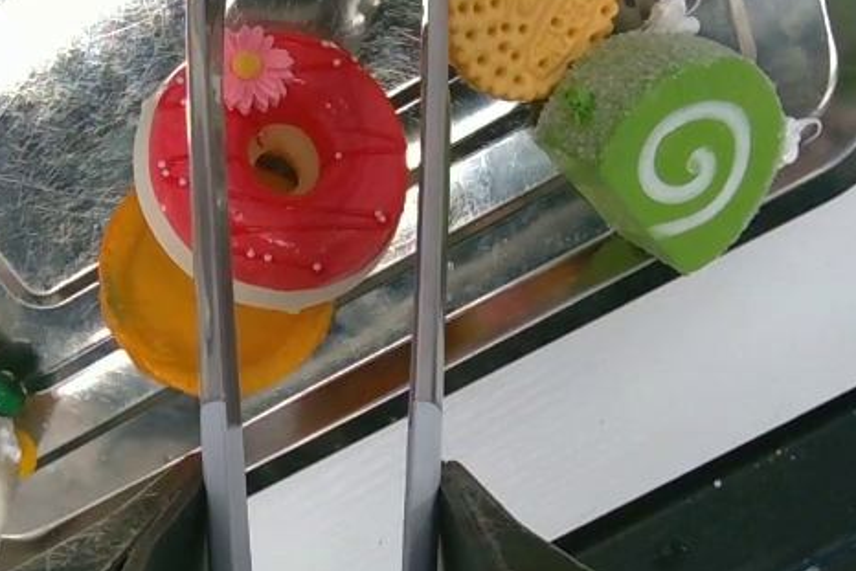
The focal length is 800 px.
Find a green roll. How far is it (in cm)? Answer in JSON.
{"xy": [662, 129], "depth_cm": 19.1}
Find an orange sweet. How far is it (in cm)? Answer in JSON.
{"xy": [147, 289], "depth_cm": 20.1}
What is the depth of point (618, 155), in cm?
19.2
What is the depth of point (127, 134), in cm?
21.8
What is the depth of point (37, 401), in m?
0.252
